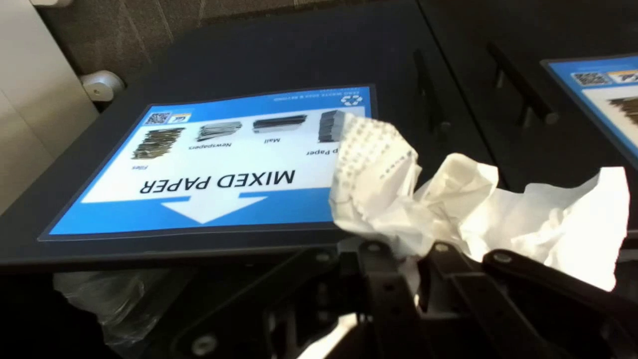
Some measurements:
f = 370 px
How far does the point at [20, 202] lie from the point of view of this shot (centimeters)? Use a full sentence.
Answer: The point at [20, 202] appears at a camera distance of 35.4 centimeters.
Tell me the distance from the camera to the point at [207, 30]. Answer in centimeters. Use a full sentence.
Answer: Relative to the camera, the point at [207, 30] sits at a depth of 69.6 centimeters.
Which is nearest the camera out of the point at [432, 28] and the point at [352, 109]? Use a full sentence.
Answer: Of the two, the point at [432, 28] and the point at [352, 109], the one nearest the camera is the point at [352, 109].
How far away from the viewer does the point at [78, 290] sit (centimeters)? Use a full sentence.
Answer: In camera coordinates, the point at [78, 290] has a depth of 35.5 centimeters.
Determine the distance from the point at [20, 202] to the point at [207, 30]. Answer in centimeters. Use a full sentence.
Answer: The vector from the point at [20, 202] to the point at [207, 30] has a length of 46.7 centimeters.
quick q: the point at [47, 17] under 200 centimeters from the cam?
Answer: yes
